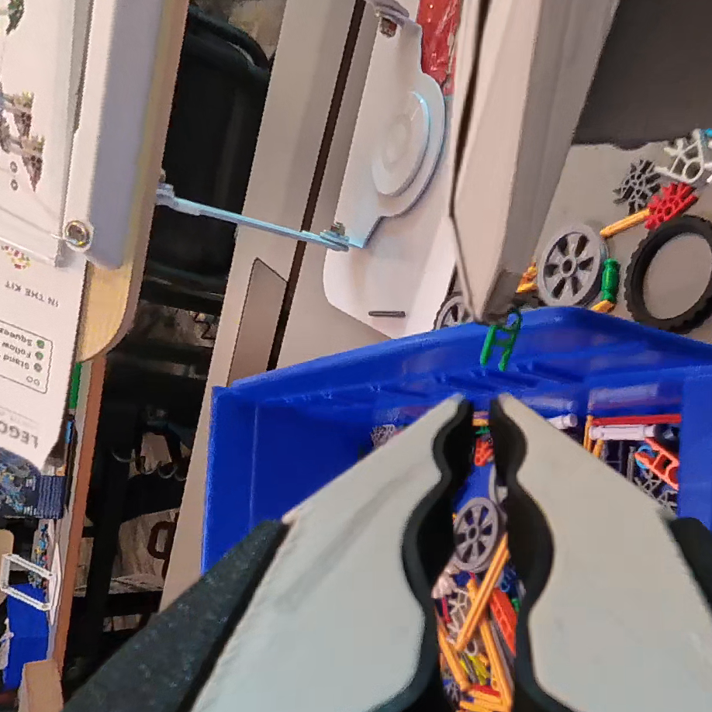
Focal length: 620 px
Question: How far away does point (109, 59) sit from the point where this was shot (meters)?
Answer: roughly 0.308 m

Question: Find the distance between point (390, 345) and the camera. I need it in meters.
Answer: roughly 0.220 m

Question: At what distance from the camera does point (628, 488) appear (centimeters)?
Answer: roughly 9.3 cm

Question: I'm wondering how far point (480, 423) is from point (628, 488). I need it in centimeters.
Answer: roughly 20.7 cm

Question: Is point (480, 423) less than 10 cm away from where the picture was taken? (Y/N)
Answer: N

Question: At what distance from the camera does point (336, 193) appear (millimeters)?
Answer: roughly 528 mm

